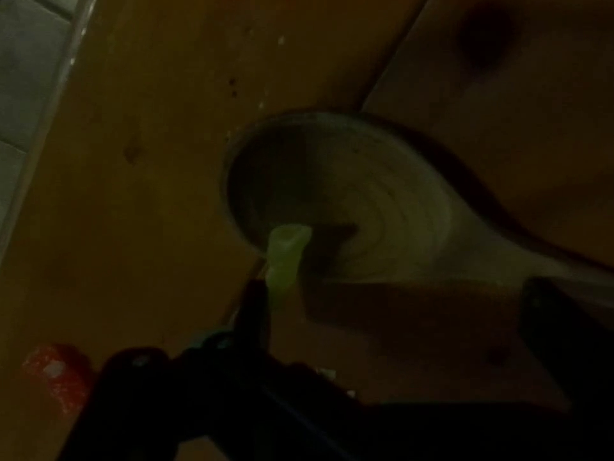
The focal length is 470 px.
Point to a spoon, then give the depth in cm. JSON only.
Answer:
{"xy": [370, 191], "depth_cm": 15.5}

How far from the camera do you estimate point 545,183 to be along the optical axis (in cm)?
15.5

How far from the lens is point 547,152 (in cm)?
15.1

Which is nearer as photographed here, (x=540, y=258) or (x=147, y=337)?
(x=540, y=258)

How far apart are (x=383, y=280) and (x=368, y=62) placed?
0.243 feet

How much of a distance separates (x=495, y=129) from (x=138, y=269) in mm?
131

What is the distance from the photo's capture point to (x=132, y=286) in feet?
0.572

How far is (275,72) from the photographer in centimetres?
14.2

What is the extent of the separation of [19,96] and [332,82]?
1.088 meters

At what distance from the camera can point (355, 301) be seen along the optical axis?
0.578ft

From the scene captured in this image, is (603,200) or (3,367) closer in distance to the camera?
(603,200)

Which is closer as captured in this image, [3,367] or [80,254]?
[80,254]

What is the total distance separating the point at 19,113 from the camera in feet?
3.350

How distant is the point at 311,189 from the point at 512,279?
0.079 meters

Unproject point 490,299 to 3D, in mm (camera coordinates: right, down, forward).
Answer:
(68, 26, 174)

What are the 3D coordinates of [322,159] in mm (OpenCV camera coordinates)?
(5, -23, 150)

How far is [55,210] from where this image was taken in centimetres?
16.2

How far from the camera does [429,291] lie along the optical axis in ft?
0.568
